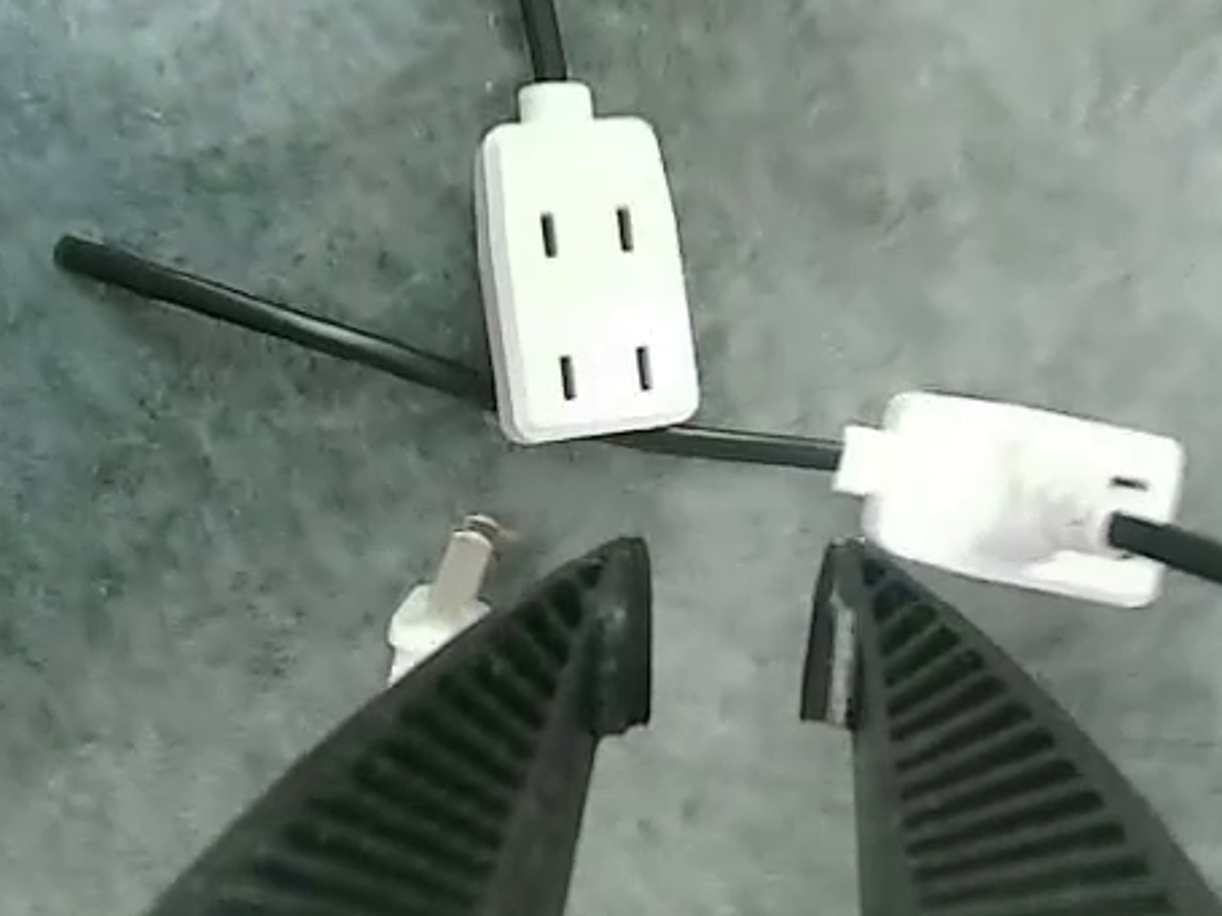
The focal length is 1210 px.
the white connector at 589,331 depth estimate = 186mm.
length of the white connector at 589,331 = 57mm.
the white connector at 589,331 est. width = 30mm.
